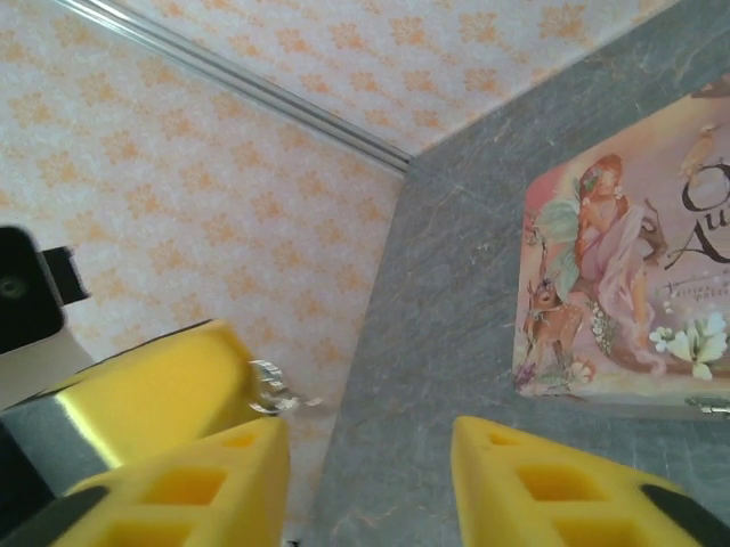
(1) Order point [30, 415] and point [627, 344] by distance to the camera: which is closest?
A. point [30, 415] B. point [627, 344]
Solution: A. point [30, 415]
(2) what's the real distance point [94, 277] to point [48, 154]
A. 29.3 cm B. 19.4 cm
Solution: B. 19.4 cm
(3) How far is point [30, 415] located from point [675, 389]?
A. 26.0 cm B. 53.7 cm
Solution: A. 26.0 cm
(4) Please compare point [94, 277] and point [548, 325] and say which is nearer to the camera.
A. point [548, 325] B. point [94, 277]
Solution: A. point [548, 325]
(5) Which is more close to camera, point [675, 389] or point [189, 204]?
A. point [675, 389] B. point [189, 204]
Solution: A. point [675, 389]
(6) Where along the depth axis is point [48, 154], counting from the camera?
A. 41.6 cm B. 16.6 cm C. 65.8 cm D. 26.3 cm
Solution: C. 65.8 cm
